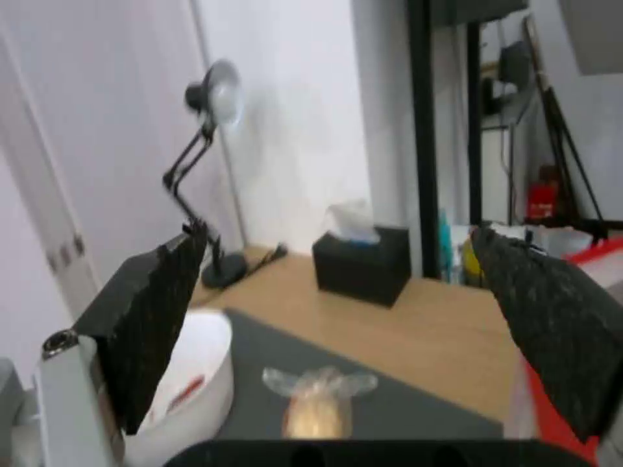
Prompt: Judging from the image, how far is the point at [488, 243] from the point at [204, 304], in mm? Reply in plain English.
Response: In the real scene, the point at [488, 243] and the point at [204, 304] are separated by 849 mm, point to point.

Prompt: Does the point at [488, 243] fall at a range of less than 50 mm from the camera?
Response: no

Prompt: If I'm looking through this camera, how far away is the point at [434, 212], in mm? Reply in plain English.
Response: From the lens, the point at [434, 212] is about 828 mm away.

